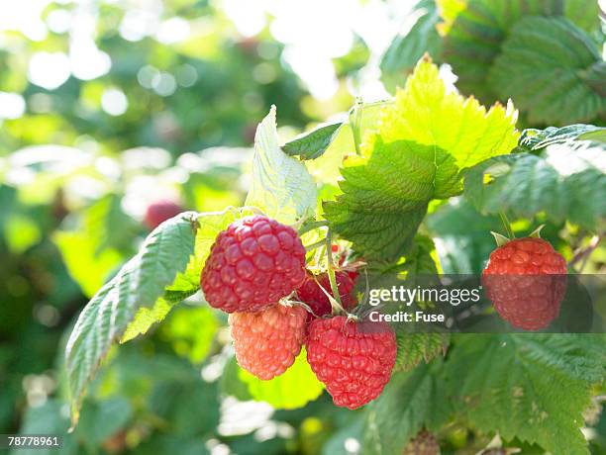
### Depth of the raspberry @ (252, 265) from the viewer? Use a full sentence.
The distance between the lens and the raspberry @ (252, 265) is 8.8in.

### Depth of the raspberry plant stem @ (332, 270) from the viewer? Use a full sentence.
The distance between the lens and the raspberry plant stem @ (332, 270) is 9.3in.

### Depth of the cluster of raspberries from the viewer? Use a full sentence.
The distance between the lens and the cluster of raspberries is 9.3in.

### Depth of the green leaf @ (127, 299) from the viewer? Use a full sentence.
The distance between the lens and the green leaf @ (127, 299) is 8.4in.

